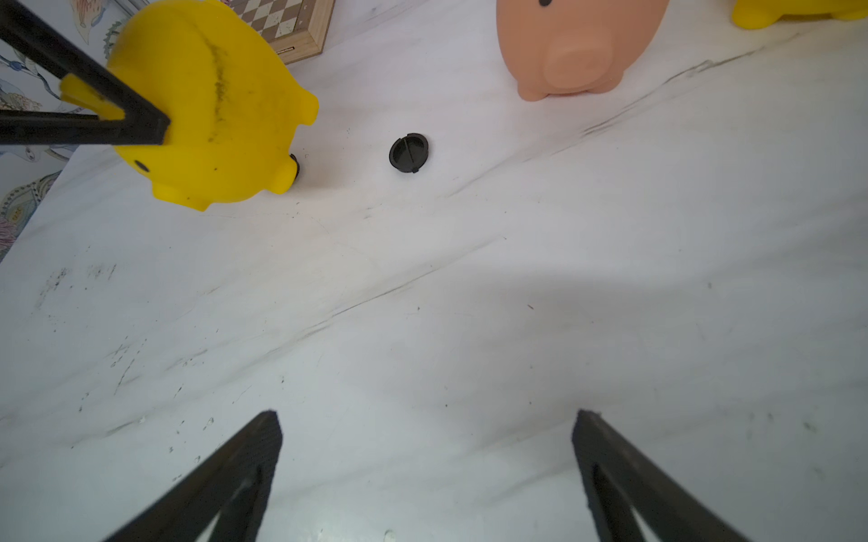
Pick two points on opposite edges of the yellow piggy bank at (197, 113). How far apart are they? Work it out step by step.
Actual size ≈ 10.3 cm
Opposite edges: (136, 169), (271, 48)
Size in pixels = sqrt((271 - 136)^2 + (169 - 48)^2) = 181 px
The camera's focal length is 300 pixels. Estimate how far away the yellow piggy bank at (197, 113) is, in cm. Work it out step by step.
Distance = focal length * actual size / size in pixels = 300 * 10.3 / 181 = 17.1 cm
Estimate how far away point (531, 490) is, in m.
0.158
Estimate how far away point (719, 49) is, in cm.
21.3
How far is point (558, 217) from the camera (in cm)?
20.6
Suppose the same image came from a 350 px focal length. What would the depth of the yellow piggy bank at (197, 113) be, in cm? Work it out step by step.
Distance = focal length * actual size / size in pixels = 350 * 10.3 / 181 = 19.9 cm
